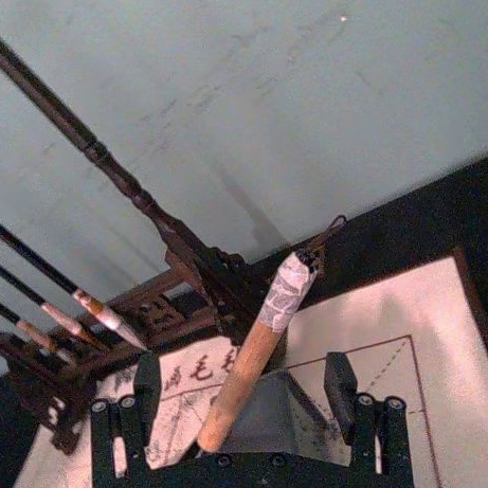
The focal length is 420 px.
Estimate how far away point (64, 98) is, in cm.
36.7
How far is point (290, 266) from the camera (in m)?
0.168
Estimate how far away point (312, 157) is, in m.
0.365
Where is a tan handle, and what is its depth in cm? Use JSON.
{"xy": [258, 347], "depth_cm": 18.2}
